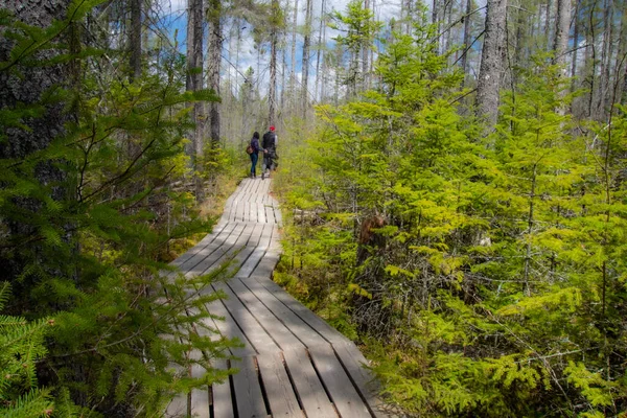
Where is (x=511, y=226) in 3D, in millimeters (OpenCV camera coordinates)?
(1867, 163, 3367)

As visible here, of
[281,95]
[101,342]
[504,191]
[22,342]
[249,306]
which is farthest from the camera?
[281,95]

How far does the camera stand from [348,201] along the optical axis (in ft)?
18.5

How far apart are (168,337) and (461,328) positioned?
242 cm

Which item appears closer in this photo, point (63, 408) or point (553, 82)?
point (63, 408)

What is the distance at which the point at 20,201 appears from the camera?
170 centimetres

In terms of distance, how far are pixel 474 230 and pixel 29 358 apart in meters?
4.03

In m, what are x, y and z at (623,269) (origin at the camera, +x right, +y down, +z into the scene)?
(1.81, 0.35, 2.09)

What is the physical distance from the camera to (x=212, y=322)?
3.46m

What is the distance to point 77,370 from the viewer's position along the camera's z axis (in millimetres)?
1831

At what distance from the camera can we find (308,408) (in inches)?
93.6

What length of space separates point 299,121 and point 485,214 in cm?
689

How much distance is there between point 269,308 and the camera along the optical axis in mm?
3932

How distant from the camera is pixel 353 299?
4.36 m

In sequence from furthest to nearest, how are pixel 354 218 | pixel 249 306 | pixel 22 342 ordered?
pixel 354 218
pixel 249 306
pixel 22 342

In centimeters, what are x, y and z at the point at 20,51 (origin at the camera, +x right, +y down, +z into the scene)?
(-105, -56, 128)

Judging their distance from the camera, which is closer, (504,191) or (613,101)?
(613,101)

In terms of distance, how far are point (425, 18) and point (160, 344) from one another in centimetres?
502

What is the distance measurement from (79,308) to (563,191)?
3.99 metres

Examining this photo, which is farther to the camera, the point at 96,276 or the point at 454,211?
the point at 454,211

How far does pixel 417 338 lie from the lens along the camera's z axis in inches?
111

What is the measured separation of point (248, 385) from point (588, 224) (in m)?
2.49

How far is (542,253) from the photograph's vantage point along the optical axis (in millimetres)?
2879
